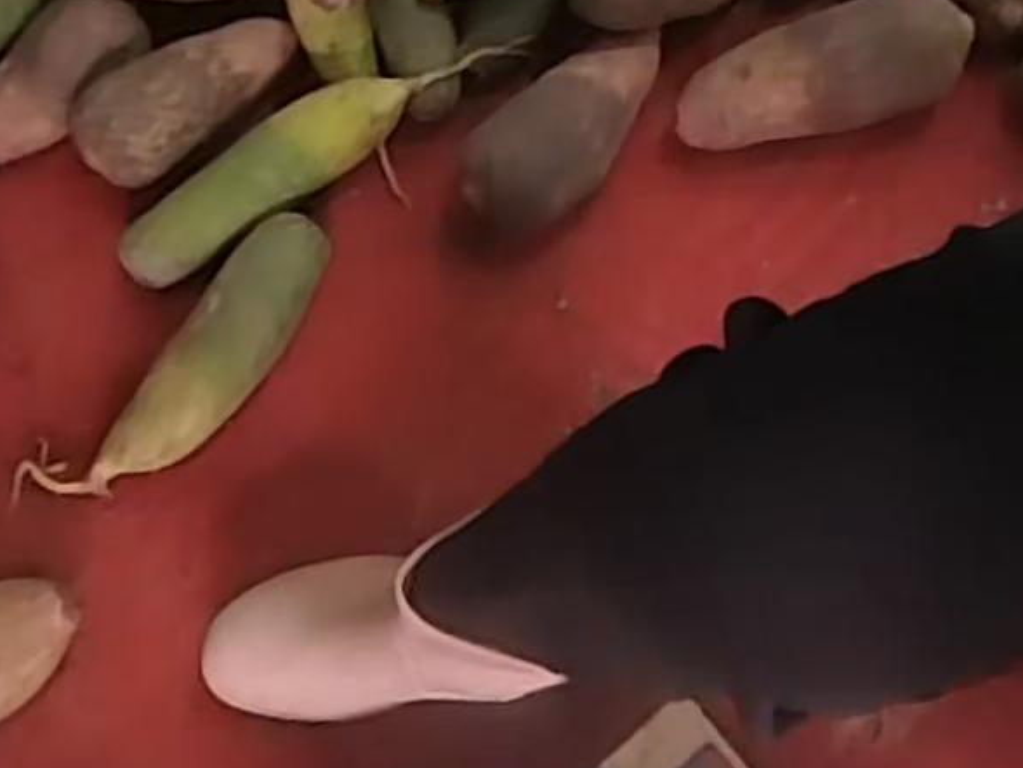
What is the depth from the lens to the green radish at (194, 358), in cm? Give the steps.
Edge pixels: (59, 497), (325, 231)
True span across the view ≈ 23.2 cm
Apparent span = √((325 - 59)² + (497 - 231)²) = 376 px
Focal length ≈ 1240 px
Depth = focal length × true span / apparent span = 1240 × 23.2 / 376 = 76.5 cm
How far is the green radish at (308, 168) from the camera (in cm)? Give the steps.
Edge pixels: (140, 286), (522, 42)
True span across the view ≈ 30.1 cm
Apparent span = √((522 - 140)² + (286 - 42)²) = 453 px
Depth = focal length × true span / apparent span = 1240 × 30.1 / 453 = 82.4 cm
